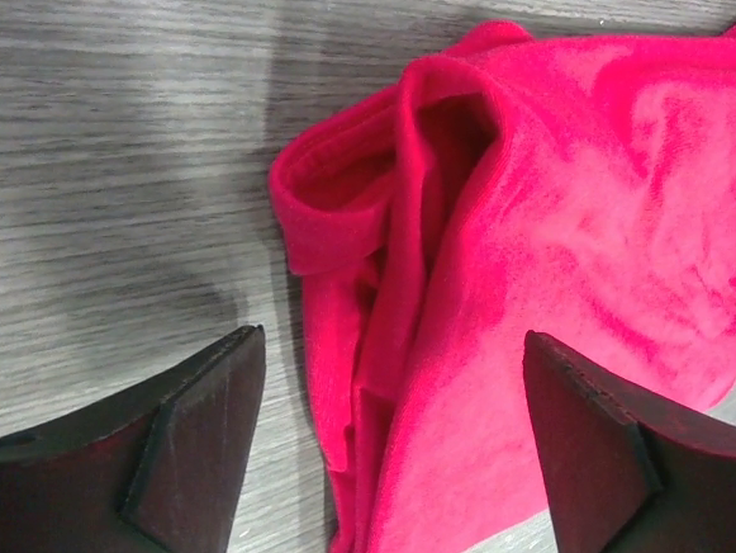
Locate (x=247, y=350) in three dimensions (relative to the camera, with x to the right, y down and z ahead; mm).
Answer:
(-29, 18, 133)

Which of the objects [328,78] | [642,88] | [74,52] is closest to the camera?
[74,52]

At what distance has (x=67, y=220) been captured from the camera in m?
0.122

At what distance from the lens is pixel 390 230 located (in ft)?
0.430

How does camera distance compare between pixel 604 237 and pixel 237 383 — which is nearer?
pixel 237 383

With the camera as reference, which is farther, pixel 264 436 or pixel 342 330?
pixel 264 436

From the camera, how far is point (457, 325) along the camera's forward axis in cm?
14.7

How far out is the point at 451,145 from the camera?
0.415 ft

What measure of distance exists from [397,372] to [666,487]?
88 millimetres

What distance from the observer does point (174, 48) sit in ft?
0.387

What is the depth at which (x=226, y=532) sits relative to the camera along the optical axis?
0.395 feet

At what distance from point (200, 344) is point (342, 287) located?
42 mm

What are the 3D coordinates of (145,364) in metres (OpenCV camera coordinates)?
(-0.058, 0.023, 0.146)

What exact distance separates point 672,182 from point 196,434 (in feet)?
0.604

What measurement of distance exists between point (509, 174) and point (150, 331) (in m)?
0.098

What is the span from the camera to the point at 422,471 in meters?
0.175

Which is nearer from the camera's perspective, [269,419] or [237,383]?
[237,383]

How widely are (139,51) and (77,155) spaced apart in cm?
2.5

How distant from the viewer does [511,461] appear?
203 mm

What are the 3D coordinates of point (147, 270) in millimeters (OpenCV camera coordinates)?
(-53, -1, 136)

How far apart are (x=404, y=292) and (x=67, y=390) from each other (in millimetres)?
86

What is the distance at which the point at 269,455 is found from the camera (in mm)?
182

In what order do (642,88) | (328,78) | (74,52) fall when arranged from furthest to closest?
(642,88) → (328,78) → (74,52)
